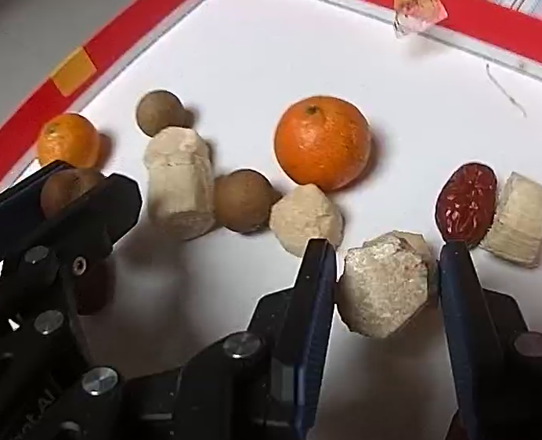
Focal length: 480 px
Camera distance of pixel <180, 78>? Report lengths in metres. Approximately 0.233 m
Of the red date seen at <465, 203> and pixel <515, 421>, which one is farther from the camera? The red date seen at <465, 203>
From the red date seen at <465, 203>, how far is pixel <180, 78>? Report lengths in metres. Approximately 0.156 m
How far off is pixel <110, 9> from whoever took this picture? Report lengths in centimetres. Approximately 198.5 cm
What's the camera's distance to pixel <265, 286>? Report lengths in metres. Approximately 0.162 m
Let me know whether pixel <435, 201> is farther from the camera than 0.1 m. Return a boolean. True
